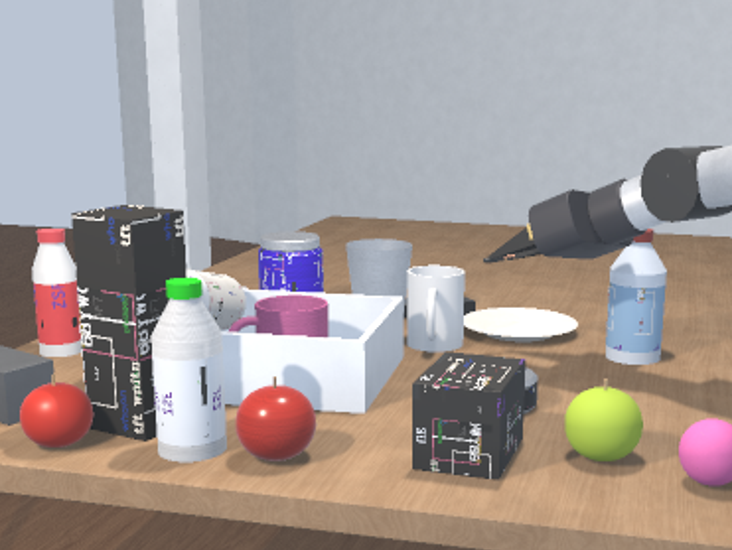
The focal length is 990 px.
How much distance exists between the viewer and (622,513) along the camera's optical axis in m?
0.76

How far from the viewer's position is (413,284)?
3.976 ft

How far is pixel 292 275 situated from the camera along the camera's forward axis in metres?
1.33

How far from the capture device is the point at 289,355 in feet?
3.30

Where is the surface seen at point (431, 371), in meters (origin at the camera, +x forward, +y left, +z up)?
(0.870, -0.057, -0.086)

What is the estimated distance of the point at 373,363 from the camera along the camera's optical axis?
1.03m

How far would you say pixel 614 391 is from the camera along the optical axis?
0.86m

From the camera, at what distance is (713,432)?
791 mm

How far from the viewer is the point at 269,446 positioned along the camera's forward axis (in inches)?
33.61

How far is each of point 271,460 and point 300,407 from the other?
0.178ft

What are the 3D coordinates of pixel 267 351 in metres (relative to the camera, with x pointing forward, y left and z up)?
(1.010, 0.099, -0.078)

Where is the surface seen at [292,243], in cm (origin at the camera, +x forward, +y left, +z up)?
(132.3, 9.5, 4.1)

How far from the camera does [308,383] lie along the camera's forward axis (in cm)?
100.7
